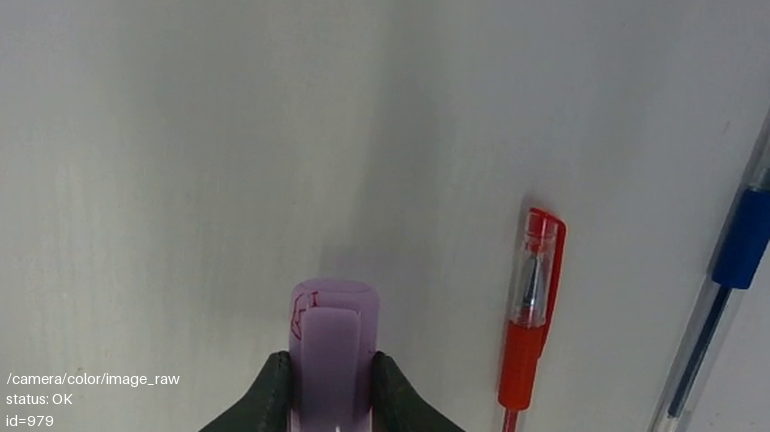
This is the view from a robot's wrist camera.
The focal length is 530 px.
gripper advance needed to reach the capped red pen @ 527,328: 1.6 cm
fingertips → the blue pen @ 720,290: 12.7 cm
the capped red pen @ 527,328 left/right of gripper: Right
